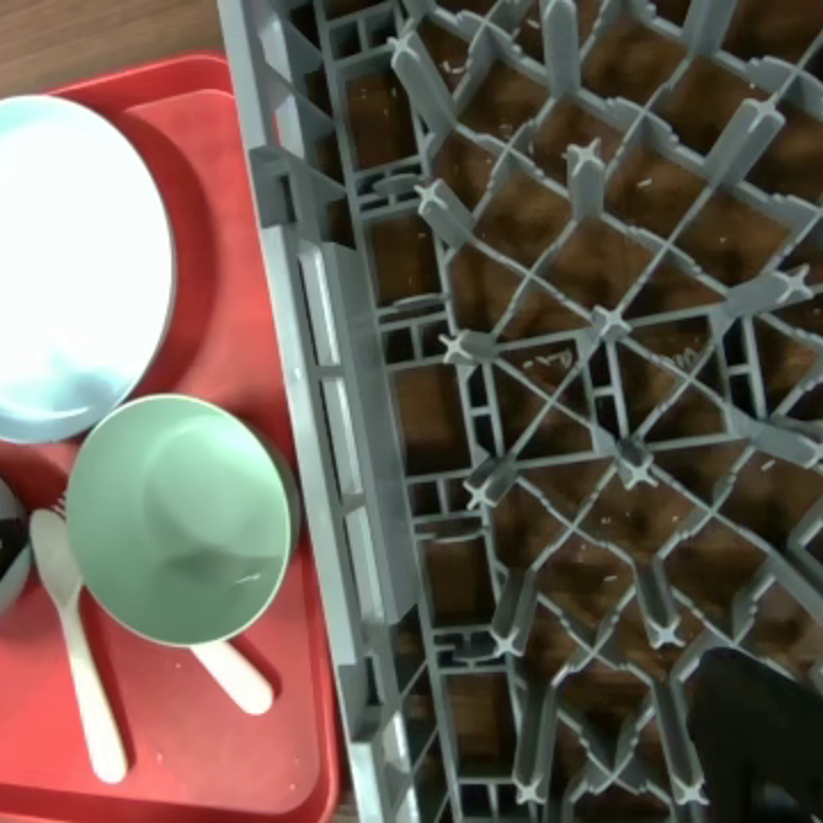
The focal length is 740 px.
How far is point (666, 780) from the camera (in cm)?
31.7
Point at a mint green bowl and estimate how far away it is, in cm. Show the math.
Position in the image: (179, 494)
Opposite edges: (98, 601), (260, 440)
Size in the image = √((260 − 98)² + (601 − 440)²) = 228 px
Physical size ≈ 11.2 cm
Distance = focal length × physical size ÷ size in the image = 740 × 11.2 ÷ 228 = 36.4 cm
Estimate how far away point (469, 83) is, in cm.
32.2
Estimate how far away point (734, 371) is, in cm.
29.8
